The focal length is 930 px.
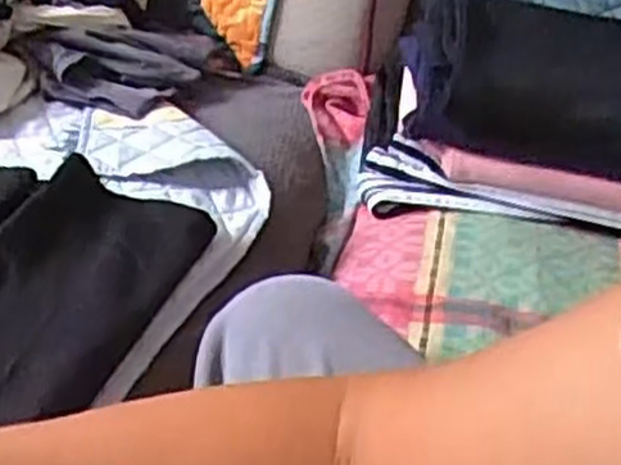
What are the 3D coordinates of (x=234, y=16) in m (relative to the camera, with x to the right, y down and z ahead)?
(-0.085, -0.241, 1.028)

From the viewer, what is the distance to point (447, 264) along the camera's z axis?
785 mm

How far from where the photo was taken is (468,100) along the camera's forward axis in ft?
2.64

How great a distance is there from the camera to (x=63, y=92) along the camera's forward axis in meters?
0.89

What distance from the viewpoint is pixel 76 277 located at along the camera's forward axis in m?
0.64

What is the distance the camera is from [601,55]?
0.87 m

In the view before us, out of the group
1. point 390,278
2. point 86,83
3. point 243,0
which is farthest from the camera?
point 243,0

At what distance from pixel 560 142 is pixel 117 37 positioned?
0.43 metres

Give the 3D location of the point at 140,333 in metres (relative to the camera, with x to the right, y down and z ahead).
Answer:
(-0.117, 0.070, 0.634)

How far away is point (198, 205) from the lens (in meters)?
0.78

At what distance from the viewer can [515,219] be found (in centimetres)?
83.9

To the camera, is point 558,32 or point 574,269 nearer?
point 574,269

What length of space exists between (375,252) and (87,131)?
28.9cm

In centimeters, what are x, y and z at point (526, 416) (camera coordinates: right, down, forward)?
(6.7, 5.8, 30.7)

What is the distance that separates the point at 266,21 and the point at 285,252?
324 millimetres

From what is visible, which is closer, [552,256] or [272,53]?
[552,256]

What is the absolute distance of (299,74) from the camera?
1058 millimetres

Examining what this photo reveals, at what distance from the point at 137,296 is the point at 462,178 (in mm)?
327

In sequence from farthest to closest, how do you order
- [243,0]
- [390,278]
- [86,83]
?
[243,0] → [86,83] → [390,278]

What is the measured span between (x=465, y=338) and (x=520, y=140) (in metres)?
0.20

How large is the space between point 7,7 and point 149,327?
43.4 centimetres

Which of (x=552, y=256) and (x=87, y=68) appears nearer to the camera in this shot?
(x=552, y=256)

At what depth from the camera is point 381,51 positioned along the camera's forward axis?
104.5 centimetres
